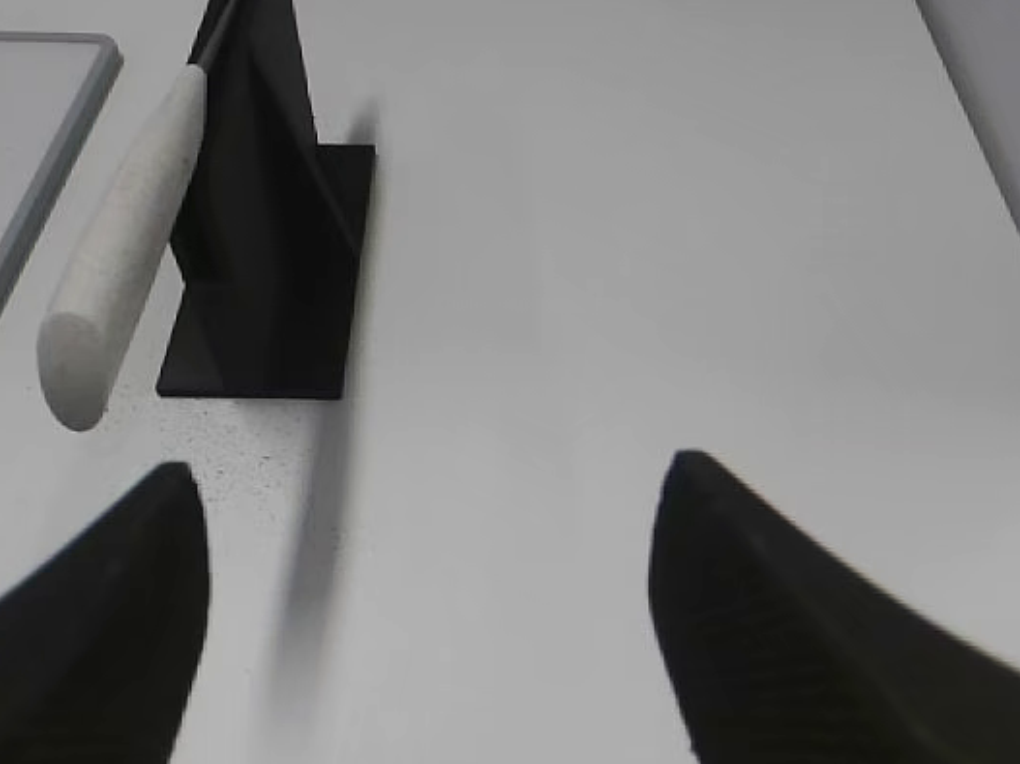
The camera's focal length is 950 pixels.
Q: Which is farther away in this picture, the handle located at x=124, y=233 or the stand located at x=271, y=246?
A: the stand
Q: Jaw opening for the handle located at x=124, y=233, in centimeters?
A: approximately 2.1 cm
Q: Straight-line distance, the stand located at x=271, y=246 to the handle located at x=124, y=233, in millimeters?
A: approximately 139 mm
